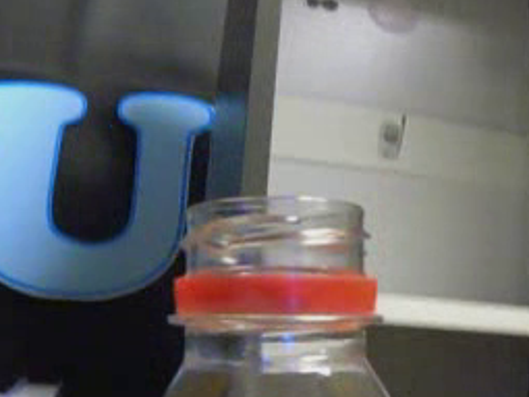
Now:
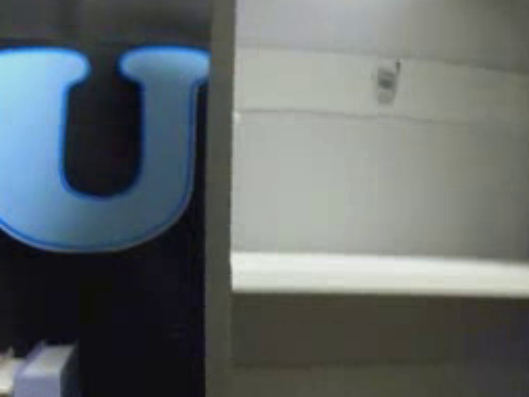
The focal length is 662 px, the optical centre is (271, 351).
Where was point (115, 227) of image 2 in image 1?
[98, 275]
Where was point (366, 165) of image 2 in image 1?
[368, 217]
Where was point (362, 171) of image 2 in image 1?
[364, 223]
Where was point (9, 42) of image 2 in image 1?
[8, 74]
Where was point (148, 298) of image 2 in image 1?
[128, 347]
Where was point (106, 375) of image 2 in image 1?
out of view
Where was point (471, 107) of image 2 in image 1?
[473, 164]
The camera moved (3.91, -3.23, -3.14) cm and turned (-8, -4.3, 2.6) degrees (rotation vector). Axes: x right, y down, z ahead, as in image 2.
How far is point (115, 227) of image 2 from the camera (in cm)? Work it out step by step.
In image 1: (98, 275)
Lens distortion: too large to triangulate
Depth by eye ≈ 77.4 cm
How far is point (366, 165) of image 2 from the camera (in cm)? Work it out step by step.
In image 1: (368, 217)
Lens distortion: too large to triangulate
Depth by eye ≈ 63.8 cm
